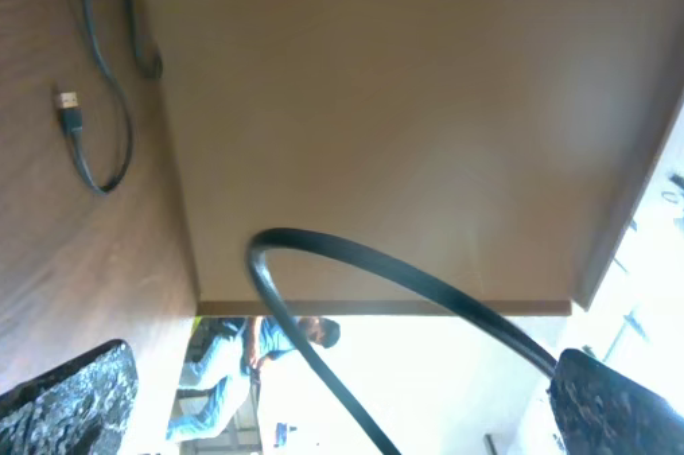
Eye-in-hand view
<question>L/R offset to the USB plug at column 70, row 108 from the tips?
1. right 236 millimeters
2. left 236 millimeters</question>
<answer>2.</answer>
<question>How far is it, along the gripper's heading, from the fingertips to the USB plug at column 70, row 108?
1. 431 millimeters
2. 293 millimeters
3. 635 millimeters
4. 935 millimeters</question>
<answer>2.</answer>
